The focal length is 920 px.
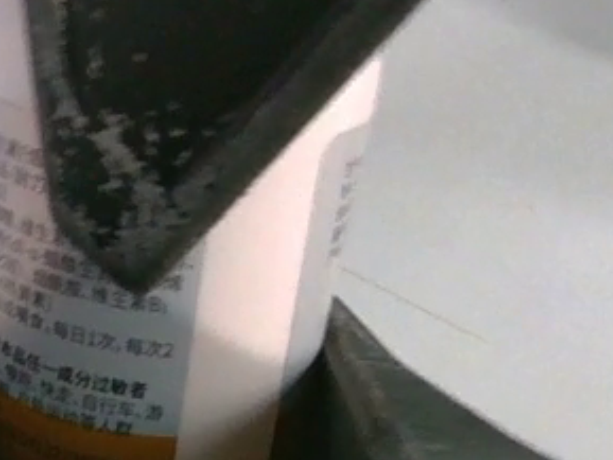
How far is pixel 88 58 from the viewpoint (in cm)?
7.8

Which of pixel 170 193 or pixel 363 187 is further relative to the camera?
pixel 363 187

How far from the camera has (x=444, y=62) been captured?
351 mm

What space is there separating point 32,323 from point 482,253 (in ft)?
0.83

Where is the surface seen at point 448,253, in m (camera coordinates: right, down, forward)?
(0.047, 0.008, 0.330)

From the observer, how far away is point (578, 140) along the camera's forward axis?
348 mm

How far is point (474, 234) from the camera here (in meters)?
0.33

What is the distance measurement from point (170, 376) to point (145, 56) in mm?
37

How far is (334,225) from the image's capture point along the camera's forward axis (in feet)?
0.34

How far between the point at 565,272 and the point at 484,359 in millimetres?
43

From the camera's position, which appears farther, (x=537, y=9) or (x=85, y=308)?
(x=537, y=9)

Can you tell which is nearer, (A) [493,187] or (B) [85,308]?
(B) [85,308]

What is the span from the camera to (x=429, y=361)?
31.8 centimetres

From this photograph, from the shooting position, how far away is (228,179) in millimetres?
78

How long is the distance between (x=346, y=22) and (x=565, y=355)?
274mm

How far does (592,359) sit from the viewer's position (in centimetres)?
32.6

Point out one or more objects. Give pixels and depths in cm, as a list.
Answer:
- white pill bottle (185, 388): 9.9 cm

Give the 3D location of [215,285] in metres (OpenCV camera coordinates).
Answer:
(-0.010, 0.006, 0.095)
